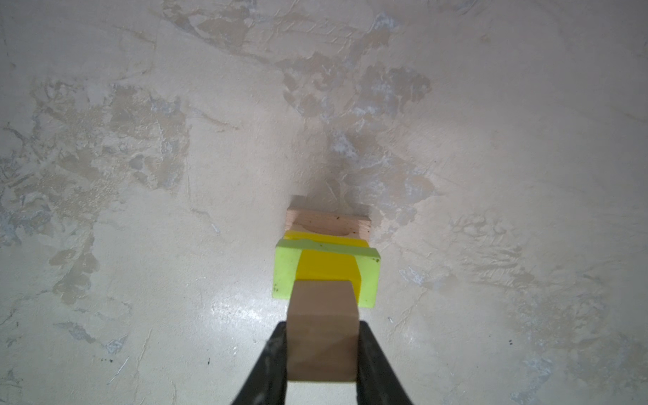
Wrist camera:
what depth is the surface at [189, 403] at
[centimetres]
25.1
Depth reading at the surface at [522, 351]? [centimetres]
24.1
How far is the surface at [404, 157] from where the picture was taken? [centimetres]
21.6
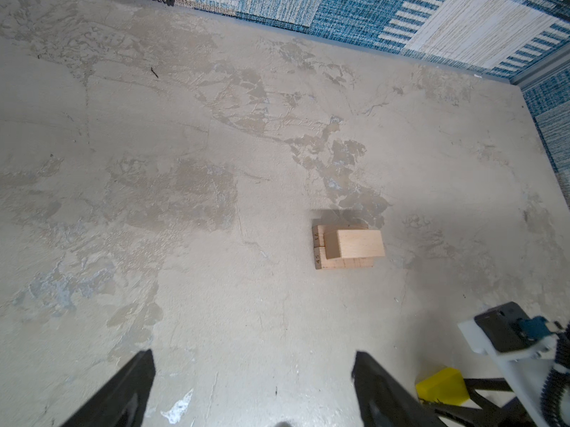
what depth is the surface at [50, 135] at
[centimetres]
22.1
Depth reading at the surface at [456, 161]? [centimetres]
46.5
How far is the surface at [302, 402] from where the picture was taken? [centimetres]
26.2
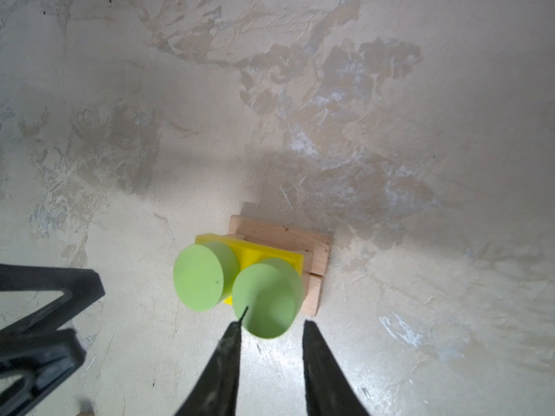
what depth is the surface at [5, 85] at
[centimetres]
31.9
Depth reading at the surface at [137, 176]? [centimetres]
22.9
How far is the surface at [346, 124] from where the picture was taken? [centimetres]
16.2
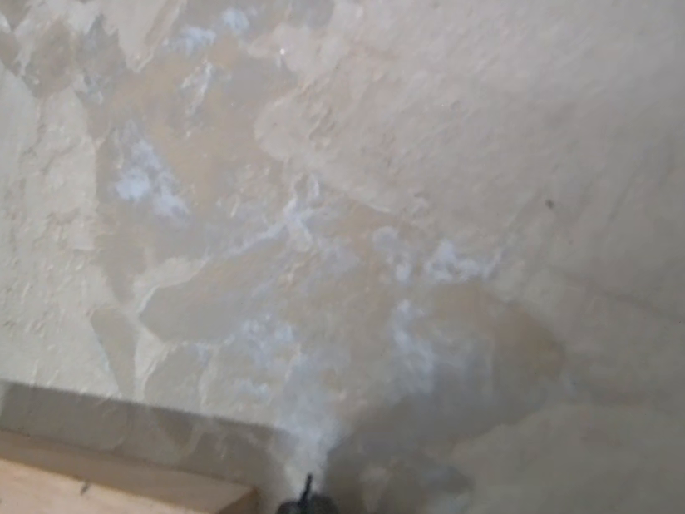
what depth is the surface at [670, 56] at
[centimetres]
8.7
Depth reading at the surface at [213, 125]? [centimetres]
11.7
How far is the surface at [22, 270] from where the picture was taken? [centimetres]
13.6
